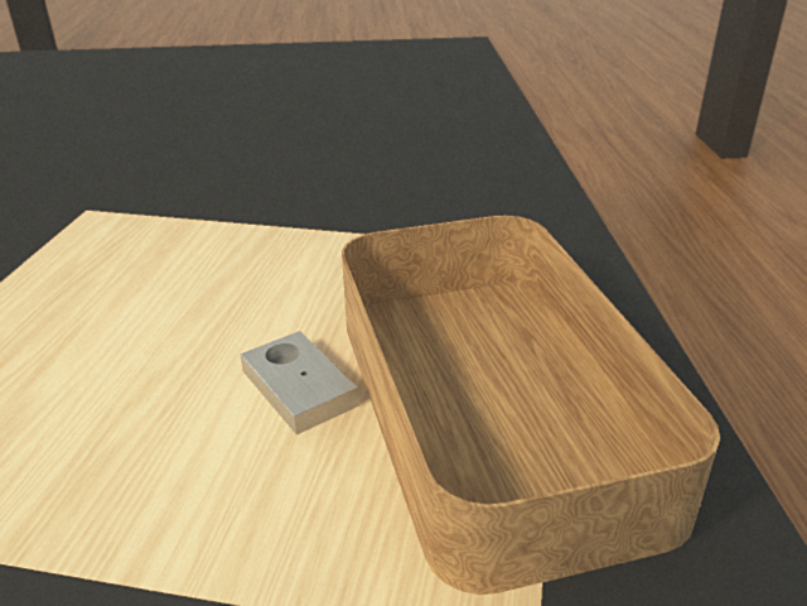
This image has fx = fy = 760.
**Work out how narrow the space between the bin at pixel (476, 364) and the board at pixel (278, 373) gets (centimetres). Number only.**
0.8

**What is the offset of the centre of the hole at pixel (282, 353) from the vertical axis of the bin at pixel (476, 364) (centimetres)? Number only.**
13.5

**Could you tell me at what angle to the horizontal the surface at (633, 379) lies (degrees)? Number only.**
90

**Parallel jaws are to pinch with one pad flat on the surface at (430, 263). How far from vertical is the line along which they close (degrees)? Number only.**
90

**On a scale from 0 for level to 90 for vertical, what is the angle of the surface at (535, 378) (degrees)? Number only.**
0

